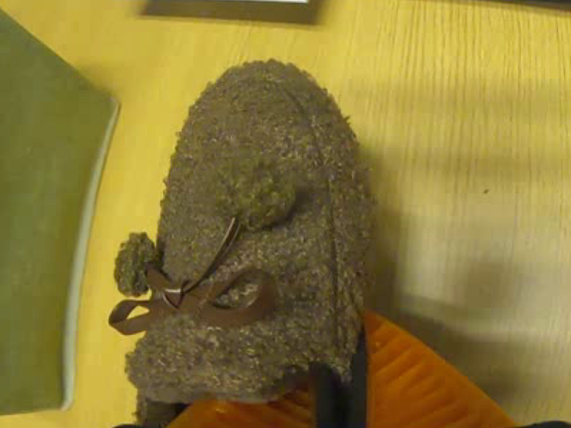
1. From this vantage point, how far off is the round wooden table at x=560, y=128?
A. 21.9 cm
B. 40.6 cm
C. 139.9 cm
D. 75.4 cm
A. 21.9 cm
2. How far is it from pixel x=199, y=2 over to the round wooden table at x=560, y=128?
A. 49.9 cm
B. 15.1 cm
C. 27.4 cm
C. 27.4 cm
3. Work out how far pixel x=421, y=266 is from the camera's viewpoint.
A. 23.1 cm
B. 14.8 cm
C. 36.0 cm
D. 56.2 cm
A. 23.1 cm
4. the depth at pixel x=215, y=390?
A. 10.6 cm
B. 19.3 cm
A. 10.6 cm
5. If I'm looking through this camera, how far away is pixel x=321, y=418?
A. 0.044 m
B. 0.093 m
B. 0.093 m
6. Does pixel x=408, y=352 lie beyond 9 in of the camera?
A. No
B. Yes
A. No
